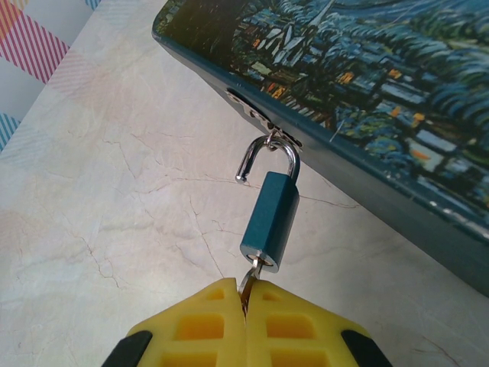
1. lateral offset of the padlock located at 270,222 from the gripper fingers in inches? Digits only. Count right as positive.
0.3
2. gripper to the painted box located at 397,84: go left or go right?
right
3. What's the straight-line gap from fingertip to the key located at 251,279 in inches? Digits only.
0.3
4. Gripper-frame vertical error to the painted box located at 397,84 in inches? Digits only. Count down as positive.
-2.5
